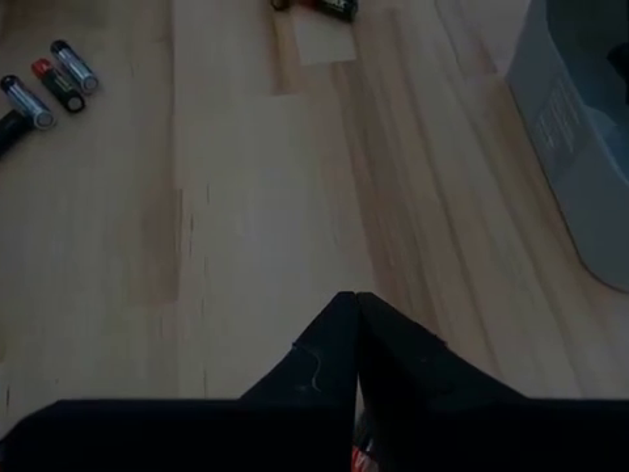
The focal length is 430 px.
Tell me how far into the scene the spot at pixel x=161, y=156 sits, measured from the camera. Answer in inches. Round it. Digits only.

11

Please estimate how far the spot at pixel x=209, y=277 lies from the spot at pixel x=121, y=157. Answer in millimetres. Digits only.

107

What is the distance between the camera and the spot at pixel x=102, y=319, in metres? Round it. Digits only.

0.23

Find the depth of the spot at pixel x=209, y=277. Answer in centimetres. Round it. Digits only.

24

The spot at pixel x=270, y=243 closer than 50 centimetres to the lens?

yes

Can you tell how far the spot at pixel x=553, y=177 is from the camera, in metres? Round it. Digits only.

0.25

